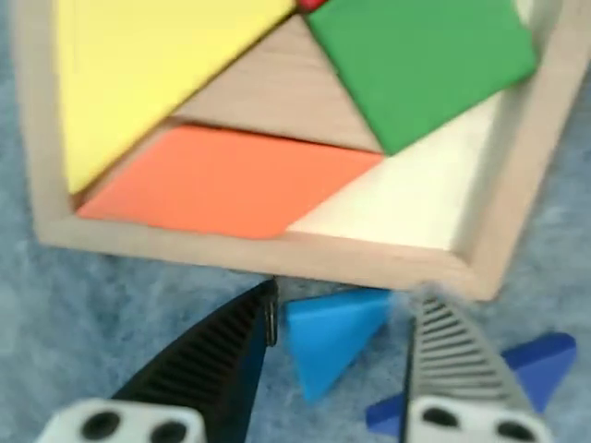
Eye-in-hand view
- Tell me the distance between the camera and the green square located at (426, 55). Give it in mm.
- approx. 88 millimeters
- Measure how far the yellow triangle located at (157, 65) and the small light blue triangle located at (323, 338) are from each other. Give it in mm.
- approx. 83 millimeters
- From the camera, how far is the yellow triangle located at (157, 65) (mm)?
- approx. 90 millimeters
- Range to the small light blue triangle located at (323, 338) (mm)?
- approx. 121 millimeters
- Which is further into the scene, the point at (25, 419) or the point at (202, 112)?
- the point at (25, 419)
